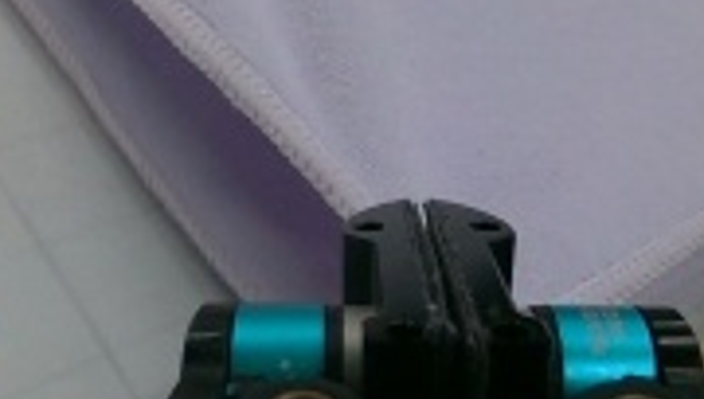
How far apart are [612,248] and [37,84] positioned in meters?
0.126

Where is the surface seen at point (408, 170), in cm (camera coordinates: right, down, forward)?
(1.2, -0.6, 18.1)

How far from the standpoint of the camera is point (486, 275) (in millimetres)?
91

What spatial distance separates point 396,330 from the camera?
3.16 inches

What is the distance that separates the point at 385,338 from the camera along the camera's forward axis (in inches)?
3.15

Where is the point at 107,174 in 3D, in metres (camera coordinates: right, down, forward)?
(-0.047, -0.005, 0.161)

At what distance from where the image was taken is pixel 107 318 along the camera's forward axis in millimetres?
139

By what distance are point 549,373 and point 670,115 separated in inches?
6.66

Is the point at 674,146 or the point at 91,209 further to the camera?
the point at 674,146

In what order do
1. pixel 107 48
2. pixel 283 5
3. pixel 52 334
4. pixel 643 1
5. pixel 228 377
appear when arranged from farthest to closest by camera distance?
pixel 643 1, pixel 283 5, pixel 107 48, pixel 52 334, pixel 228 377

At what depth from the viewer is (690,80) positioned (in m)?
0.247

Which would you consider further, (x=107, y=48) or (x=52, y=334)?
(x=107, y=48)

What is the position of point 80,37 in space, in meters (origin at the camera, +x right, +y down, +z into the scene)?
(-0.057, -0.034, 0.178)

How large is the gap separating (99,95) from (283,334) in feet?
0.334

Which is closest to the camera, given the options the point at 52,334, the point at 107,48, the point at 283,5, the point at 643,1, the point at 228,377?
the point at 228,377

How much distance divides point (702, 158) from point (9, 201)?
16.7 centimetres

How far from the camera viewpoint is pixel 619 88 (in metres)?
0.233

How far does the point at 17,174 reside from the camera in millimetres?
154

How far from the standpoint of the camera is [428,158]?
0.617 ft

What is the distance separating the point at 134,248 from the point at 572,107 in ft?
0.401

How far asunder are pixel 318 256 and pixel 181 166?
0.105 feet

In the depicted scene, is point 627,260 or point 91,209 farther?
point 627,260

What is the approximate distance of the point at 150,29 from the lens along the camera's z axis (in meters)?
0.177
